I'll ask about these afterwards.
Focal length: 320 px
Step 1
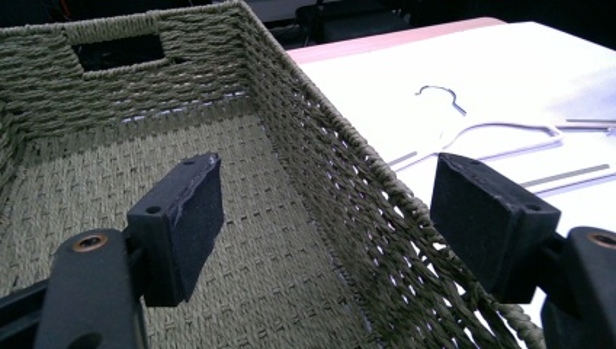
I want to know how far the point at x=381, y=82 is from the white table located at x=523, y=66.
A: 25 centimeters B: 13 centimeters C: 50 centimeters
A
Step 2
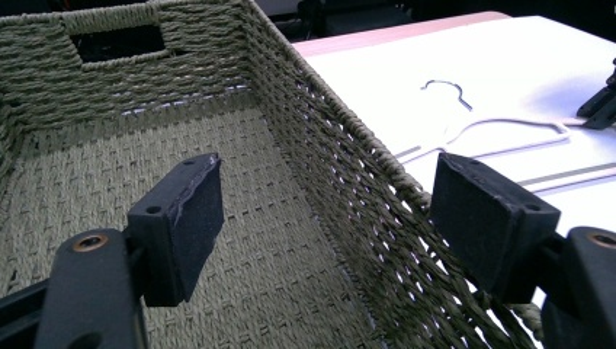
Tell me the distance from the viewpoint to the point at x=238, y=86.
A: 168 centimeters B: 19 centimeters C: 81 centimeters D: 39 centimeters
D
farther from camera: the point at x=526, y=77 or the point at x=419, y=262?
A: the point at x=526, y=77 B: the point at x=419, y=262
A
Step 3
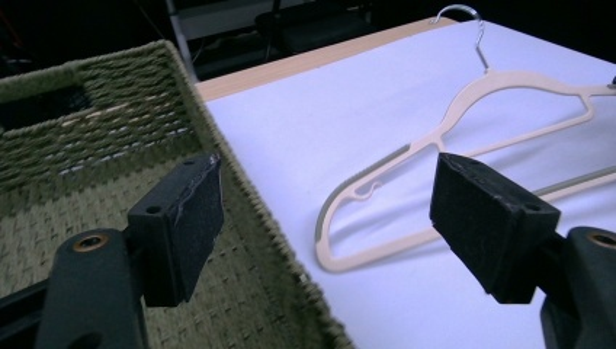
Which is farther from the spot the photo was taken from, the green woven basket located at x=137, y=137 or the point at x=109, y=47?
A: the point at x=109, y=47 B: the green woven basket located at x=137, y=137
A
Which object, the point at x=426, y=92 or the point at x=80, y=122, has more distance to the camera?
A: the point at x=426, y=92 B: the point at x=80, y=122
A
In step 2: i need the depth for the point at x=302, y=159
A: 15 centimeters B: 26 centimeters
B
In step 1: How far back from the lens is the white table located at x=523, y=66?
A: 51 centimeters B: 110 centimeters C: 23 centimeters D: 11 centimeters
A
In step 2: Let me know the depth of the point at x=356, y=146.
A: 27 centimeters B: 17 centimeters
B
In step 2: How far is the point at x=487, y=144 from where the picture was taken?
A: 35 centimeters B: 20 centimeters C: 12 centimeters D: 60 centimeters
A
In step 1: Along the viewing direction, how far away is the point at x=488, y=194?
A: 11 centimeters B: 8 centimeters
B
